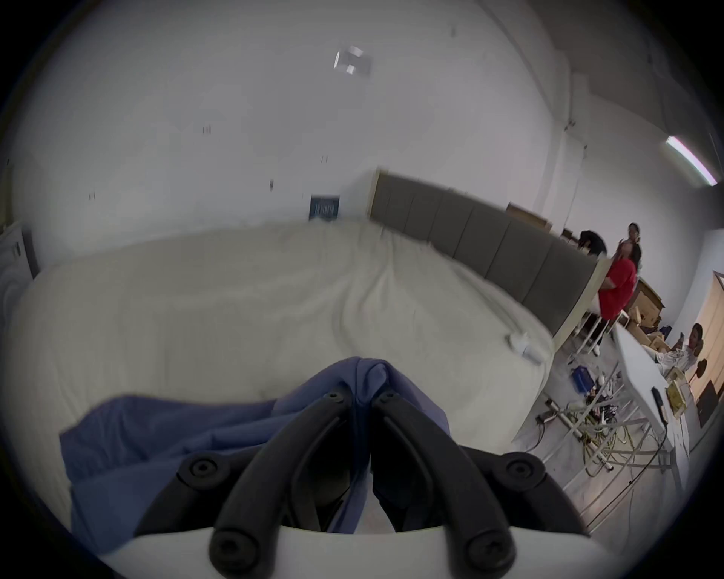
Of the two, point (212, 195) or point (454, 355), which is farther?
point (212, 195)

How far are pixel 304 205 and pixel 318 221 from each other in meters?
0.407

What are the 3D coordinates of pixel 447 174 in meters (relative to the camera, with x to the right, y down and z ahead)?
(0.689, -0.936, 1.485)

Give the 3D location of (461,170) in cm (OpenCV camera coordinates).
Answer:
(85.2, -102.7, 153.2)

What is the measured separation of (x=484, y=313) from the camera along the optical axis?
48.5 centimetres

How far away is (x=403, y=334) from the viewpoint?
38.5cm

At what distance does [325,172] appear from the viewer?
1027mm

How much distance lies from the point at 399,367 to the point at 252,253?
43.5 cm

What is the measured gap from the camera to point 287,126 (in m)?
0.778

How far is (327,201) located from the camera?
1142 millimetres

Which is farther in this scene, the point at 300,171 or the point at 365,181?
the point at 365,181

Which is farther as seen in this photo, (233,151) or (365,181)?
(365,181)

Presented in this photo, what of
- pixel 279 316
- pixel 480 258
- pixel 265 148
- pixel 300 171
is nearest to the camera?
pixel 279 316

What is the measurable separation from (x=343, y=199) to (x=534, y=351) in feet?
3.848

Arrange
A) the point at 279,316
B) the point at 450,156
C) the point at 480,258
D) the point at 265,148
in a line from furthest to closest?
the point at 450,156, the point at 265,148, the point at 480,258, the point at 279,316

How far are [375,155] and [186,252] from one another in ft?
3.640

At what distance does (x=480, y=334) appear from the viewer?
0.423 metres

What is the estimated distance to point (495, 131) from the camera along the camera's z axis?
1.421 m

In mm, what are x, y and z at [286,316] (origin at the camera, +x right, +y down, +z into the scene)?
(-133, 45, 357)

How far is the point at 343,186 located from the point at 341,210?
15.1cm

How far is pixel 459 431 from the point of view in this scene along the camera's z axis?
243mm

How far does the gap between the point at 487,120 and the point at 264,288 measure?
2.211m

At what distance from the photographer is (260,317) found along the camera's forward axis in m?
0.340
